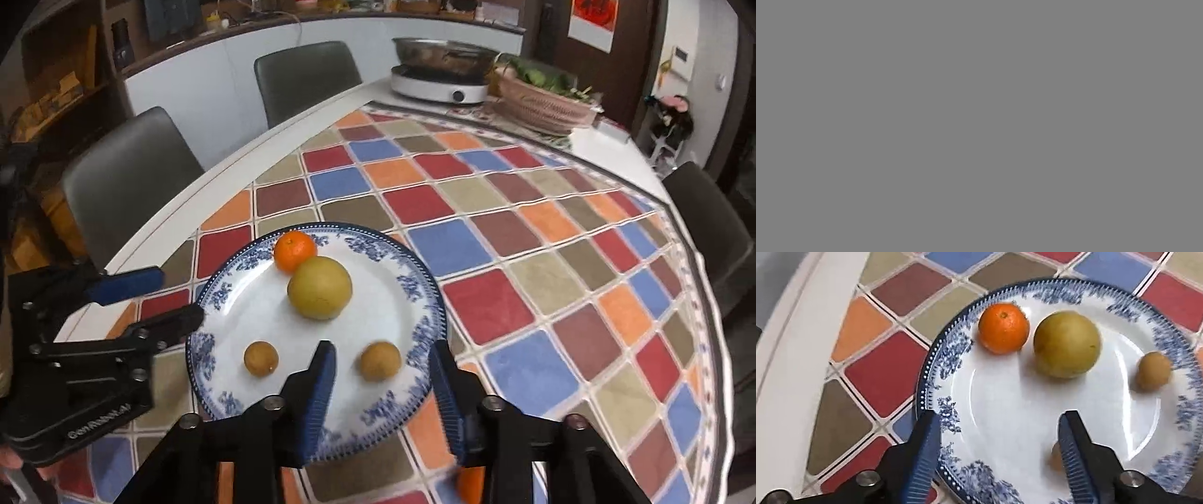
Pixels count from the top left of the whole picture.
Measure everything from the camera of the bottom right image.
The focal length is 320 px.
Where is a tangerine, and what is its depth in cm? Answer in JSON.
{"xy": [1002, 328], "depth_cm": 23.5}
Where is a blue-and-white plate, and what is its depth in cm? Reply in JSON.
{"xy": [1190, 380], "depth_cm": 21.3}
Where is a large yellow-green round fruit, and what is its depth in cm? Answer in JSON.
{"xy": [1066, 344], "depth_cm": 20.9}
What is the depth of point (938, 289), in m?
0.32
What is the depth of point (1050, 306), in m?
0.28
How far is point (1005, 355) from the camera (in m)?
0.25
